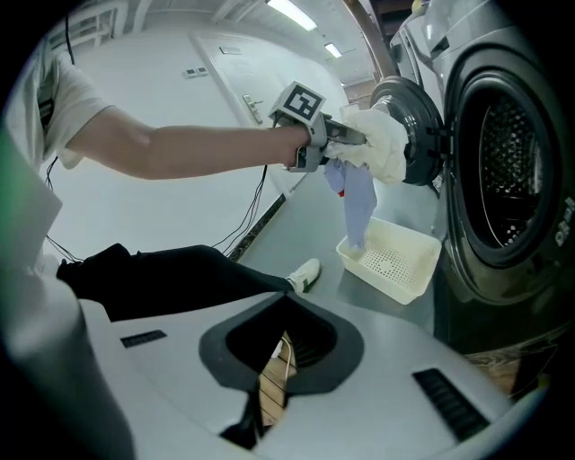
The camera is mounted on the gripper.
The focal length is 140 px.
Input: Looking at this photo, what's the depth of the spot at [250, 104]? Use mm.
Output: 1036
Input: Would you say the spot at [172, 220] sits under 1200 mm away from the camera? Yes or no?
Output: yes
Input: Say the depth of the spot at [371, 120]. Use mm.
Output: 213
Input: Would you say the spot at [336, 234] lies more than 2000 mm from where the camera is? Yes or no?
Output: no
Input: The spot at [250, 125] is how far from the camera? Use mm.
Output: 1083
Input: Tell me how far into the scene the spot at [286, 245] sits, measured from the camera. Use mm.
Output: 951
